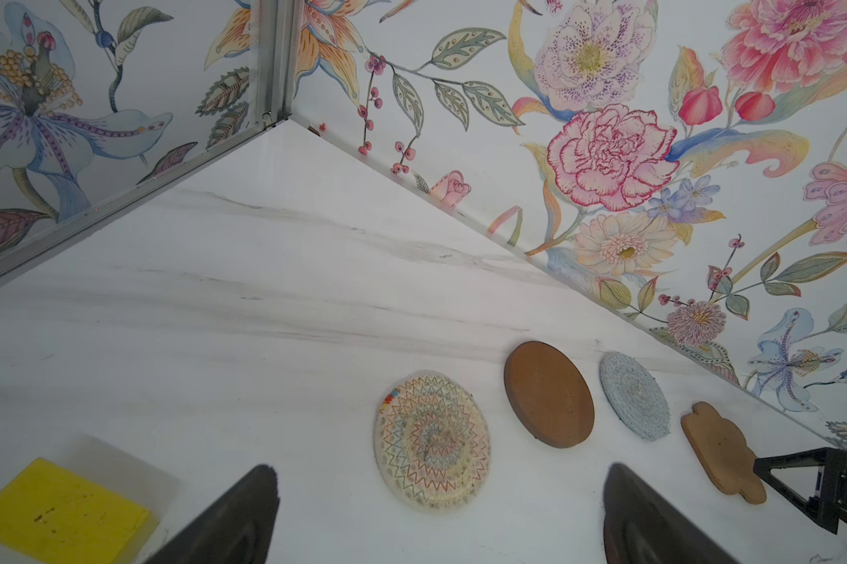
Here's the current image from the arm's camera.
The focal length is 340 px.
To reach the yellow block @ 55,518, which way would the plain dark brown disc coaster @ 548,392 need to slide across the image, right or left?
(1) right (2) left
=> (2) left
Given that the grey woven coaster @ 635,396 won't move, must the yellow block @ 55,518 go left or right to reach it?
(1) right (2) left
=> (1) right
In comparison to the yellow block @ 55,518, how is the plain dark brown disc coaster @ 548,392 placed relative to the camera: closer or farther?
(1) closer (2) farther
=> (2) farther
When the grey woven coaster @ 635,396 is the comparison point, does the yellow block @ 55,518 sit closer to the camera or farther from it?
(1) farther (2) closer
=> (2) closer
